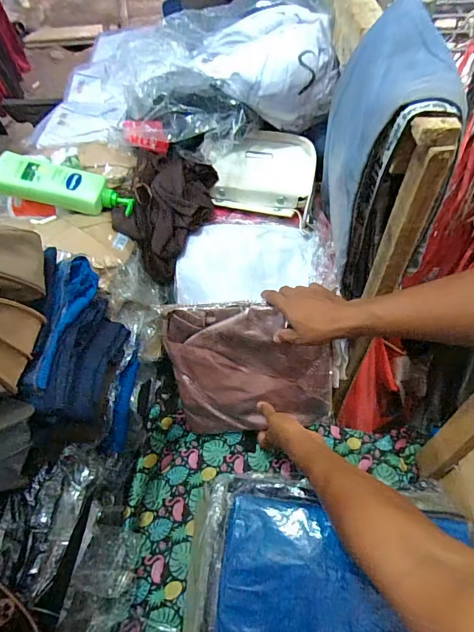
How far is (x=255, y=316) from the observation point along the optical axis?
590 mm

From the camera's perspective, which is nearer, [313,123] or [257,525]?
[257,525]

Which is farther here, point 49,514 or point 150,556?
point 150,556

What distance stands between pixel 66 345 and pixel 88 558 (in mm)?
315

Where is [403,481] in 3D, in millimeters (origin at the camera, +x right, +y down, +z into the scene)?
(280, 279, 613)

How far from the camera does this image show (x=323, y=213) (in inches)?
26.76

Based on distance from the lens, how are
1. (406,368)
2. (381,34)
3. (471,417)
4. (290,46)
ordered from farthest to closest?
(406,368), (290,46), (471,417), (381,34)

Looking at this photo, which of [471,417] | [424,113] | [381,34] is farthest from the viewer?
[471,417]

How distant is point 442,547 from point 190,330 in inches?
17.14

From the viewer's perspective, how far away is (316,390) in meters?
0.634

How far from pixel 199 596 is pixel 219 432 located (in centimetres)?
26.6

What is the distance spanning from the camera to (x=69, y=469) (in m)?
0.497

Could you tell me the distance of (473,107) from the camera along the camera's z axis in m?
0.473

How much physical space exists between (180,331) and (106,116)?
0.584 meters

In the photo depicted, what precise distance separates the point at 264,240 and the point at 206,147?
190mm

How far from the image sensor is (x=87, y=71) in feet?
3.298

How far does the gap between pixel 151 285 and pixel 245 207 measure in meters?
0.222

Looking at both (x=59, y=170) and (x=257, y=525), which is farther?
(x=59, y=170)

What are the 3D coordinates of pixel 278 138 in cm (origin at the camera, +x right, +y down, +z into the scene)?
(7.0, -30.2, 64.4)

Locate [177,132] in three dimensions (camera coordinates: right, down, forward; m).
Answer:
(-0.097, -0.300, 0.617)

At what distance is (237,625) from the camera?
1.430 feet

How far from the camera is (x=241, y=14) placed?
56.5cm

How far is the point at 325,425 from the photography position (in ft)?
2.279
